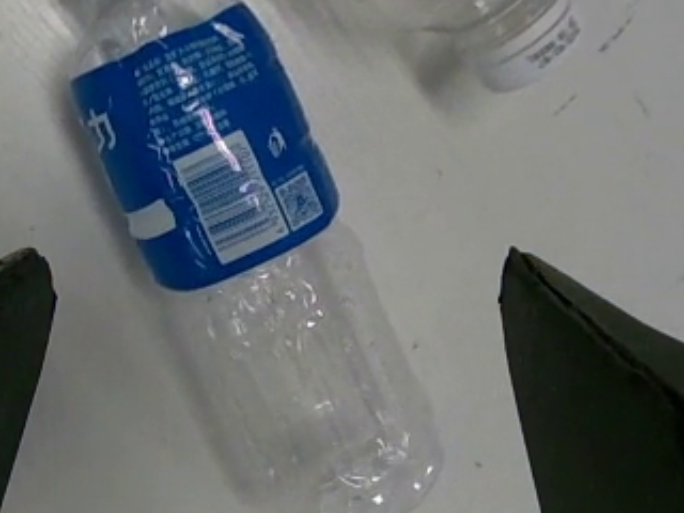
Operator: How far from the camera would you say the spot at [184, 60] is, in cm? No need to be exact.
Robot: Looks like 22 centimeters.
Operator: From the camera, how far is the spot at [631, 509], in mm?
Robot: Approximately 94 millimeters.
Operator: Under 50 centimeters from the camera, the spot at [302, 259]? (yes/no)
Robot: yes
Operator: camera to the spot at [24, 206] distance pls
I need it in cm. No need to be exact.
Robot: About 27 centimeters from the camera.
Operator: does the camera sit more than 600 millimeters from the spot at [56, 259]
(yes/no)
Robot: no
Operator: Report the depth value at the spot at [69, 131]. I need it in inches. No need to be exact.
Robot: Roughly 11 inches.
